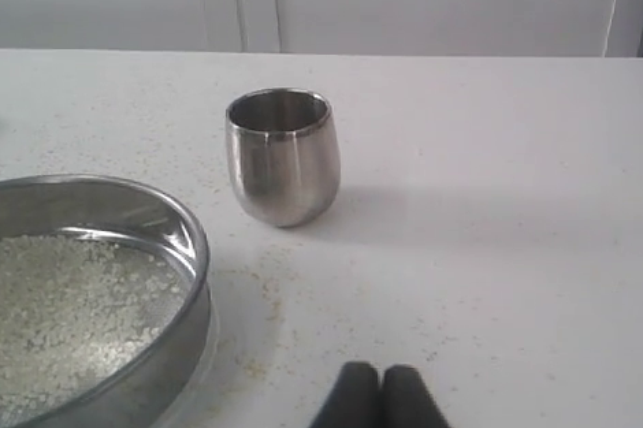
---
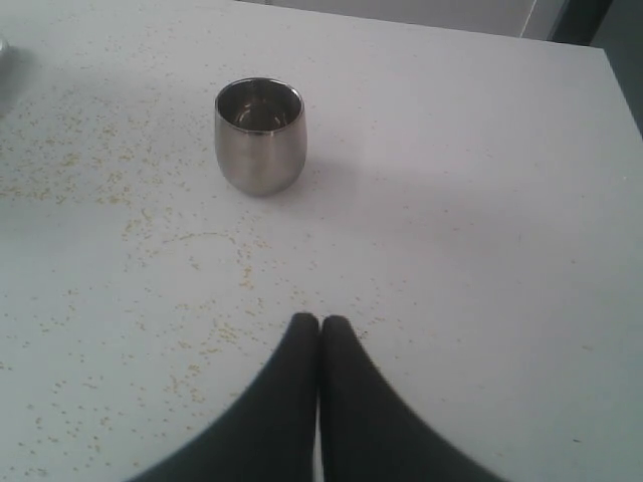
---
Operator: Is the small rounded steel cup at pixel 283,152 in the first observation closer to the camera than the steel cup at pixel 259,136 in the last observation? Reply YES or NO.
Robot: NO
